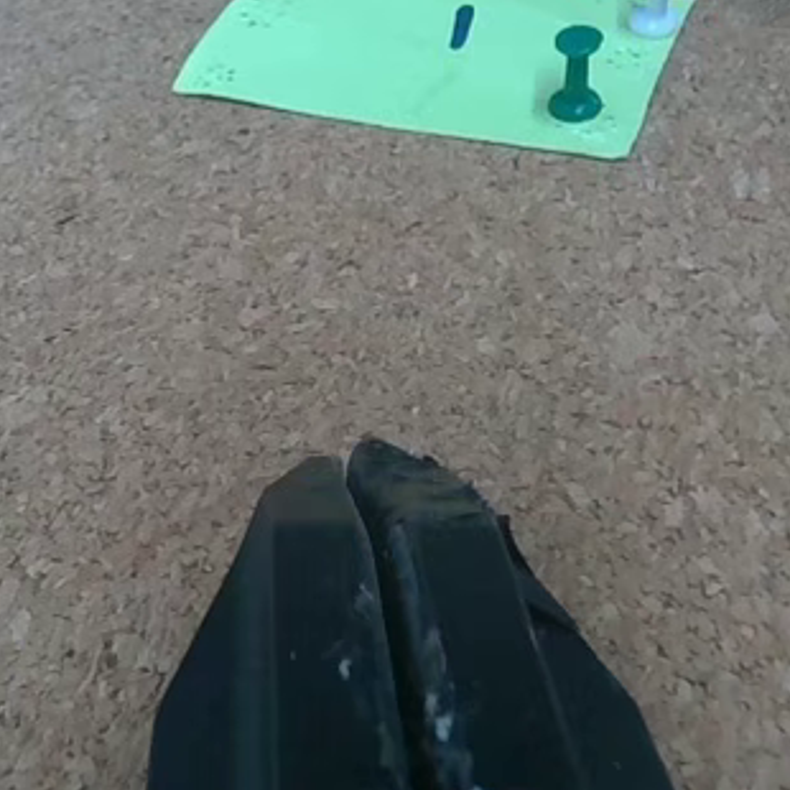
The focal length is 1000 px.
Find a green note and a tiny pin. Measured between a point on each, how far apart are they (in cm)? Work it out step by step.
Green note: at (340, 26), depth ≈ 17.5 cm
Tiny pin: at (653, 19), depth ≈ 16.3 cm
Offset in the image plane ≈ 5.1 cm
Depth offset = 17.5 − 16.3 = 1.2 cm
Distance = √(offset in the image plane² + depth offset²) = √(5.1² + 1.2²) = 5.2 cm
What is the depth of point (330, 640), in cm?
6.4
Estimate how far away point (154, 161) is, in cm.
15.5
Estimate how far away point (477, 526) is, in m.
0.081
